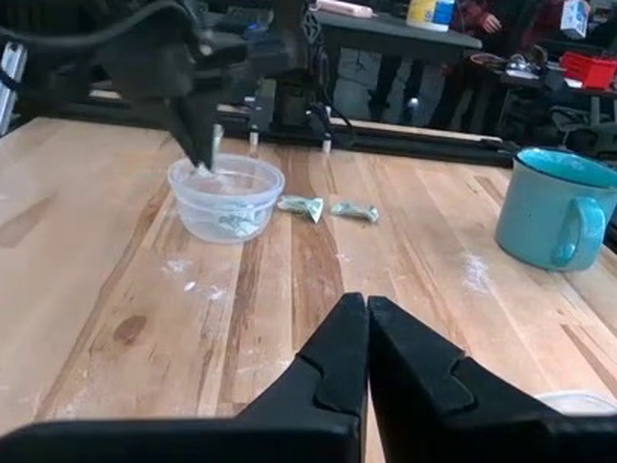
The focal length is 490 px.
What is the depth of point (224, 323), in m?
0.35
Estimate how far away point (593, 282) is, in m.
0.48
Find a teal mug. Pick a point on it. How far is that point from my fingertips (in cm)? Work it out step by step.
Where the fingertips would meet: pixel (369, 313), depth ≈ 10.9 cm
Teal mug: pixel (564, 208), depth ≈ 44.9 cm
Forward = object depth - fingertip depth = 44.9 - 10.9 = 34.0 cm
Right of the fingertips ≈ 21.3 cm
Down from the fingertips ≈ -3.8 cm
Straight-line distance = √(forward² + right² + down²) = √(34.0² + 21.3² + (-3.8)²) = 40.3 cm
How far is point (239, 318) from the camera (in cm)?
35.5
